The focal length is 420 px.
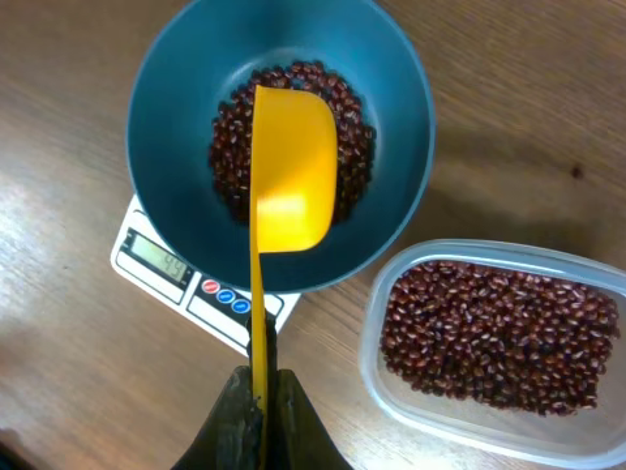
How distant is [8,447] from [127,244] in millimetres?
276

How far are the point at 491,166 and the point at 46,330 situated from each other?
409 mm

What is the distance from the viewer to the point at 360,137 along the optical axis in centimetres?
27.6

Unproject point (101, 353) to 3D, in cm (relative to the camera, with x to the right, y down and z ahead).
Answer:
(-19.7, 11.0, 37.4)

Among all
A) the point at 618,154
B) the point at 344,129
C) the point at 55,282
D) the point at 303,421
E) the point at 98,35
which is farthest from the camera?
the point at 55,282

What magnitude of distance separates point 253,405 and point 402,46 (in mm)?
193

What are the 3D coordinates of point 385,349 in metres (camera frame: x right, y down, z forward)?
(0.048, 0.078, 0.294)

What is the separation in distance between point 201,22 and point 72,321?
29.5cm

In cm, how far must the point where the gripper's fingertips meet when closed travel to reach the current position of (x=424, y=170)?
15.4

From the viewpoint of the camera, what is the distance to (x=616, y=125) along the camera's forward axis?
0.967 ft

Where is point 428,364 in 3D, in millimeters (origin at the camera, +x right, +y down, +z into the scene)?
(76, 86, 289)

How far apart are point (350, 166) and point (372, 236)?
0.057 metres

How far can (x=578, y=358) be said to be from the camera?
284mm

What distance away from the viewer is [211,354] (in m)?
0.358

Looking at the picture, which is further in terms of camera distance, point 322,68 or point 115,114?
point 115,114

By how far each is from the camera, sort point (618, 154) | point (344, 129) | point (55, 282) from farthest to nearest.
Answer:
point (55, 282) → point (618, 154) → point (344, 129)

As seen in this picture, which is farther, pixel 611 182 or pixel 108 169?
pixel 108 169

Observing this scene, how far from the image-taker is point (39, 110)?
35.0 centimetres

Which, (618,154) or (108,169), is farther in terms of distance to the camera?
(108,169)

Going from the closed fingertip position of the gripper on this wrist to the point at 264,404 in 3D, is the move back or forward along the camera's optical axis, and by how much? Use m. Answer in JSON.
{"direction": "back", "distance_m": 0.017}

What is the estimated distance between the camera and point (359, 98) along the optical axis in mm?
274

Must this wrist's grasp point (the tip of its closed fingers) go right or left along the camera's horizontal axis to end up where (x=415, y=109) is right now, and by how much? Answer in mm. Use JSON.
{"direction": "right", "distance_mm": 63}

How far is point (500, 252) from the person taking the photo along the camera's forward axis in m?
0.246

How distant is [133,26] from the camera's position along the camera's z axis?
0.329 m

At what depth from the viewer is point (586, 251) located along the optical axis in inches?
12.10

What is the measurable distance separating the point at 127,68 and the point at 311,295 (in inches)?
9.42

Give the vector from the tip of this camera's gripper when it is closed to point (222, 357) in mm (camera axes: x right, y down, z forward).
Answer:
(-68, 69, 262)
